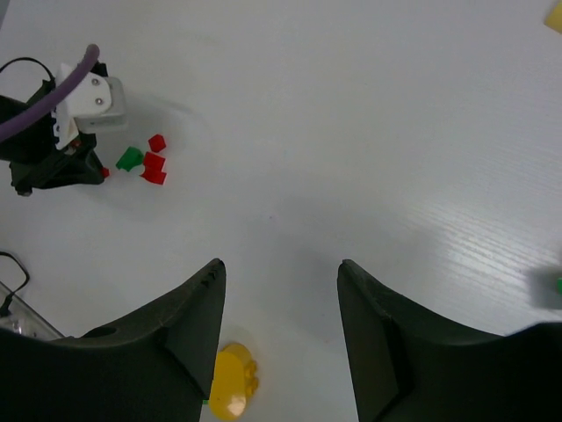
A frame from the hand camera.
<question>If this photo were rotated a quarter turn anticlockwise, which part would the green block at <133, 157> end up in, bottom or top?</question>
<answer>bottom</answer>
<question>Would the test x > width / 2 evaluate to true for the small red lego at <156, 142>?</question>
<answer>no</answer>
